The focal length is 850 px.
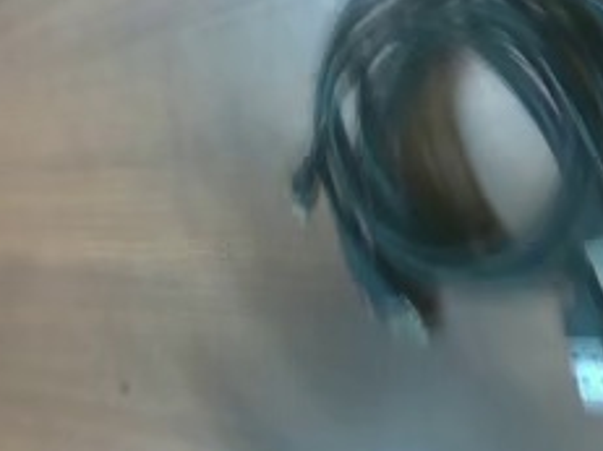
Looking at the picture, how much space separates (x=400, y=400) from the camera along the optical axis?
30.3cm

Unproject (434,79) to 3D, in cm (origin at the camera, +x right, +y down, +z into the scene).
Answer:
(4.2, -4.6, 26.5)

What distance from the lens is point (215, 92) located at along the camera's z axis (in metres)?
0.334

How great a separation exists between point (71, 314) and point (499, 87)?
27.6 cm

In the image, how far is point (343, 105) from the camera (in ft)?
0.910

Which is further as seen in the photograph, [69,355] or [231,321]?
[69,355]

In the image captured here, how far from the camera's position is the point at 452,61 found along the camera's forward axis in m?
0.260

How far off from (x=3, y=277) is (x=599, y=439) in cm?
34.9

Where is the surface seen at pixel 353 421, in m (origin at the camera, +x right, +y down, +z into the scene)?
(0.020, 0.074, 0.321)

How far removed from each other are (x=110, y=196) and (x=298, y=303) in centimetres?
12.0

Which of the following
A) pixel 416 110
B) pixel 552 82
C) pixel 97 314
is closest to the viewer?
pixel 552 82

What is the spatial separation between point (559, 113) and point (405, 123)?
0.061m

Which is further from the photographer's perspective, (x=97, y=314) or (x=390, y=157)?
(x=97, y=314)

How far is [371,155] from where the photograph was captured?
273 millimetres

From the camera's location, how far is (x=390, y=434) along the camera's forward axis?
0.310 meters

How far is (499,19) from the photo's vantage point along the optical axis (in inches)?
9.32

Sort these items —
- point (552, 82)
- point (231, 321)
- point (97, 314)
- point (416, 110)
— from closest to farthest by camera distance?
point (552, 82) < point (416, 110) < point (231, 321) < point (97, 314)

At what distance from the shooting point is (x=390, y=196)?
10.70 inches

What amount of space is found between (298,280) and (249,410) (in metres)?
0.072

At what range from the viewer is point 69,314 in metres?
0.445

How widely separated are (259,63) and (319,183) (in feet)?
0.180

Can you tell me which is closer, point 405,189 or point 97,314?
point 405,189

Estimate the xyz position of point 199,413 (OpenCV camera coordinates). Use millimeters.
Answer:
(-45, 85, 386)
